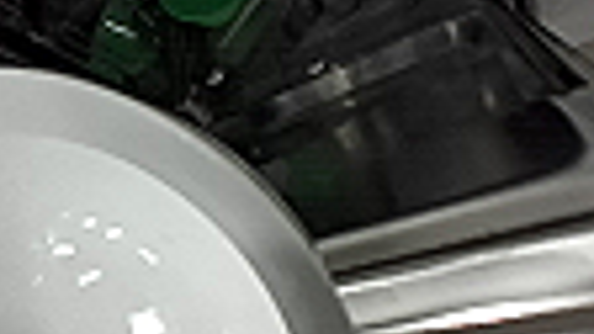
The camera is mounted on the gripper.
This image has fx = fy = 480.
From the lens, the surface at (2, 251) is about 6.1 inches away.
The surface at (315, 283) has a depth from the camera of 5.0 inches.
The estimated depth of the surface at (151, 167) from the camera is 5.2 inches.
